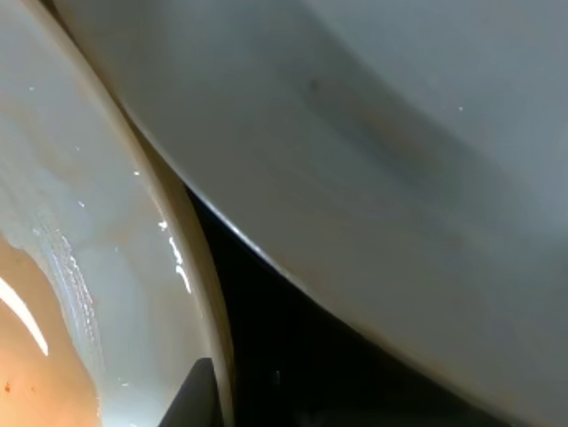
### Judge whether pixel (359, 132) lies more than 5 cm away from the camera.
Yep.

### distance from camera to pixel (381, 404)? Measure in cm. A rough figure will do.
9

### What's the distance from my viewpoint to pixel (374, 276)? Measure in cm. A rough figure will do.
6

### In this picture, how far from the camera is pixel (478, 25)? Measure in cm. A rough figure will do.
6

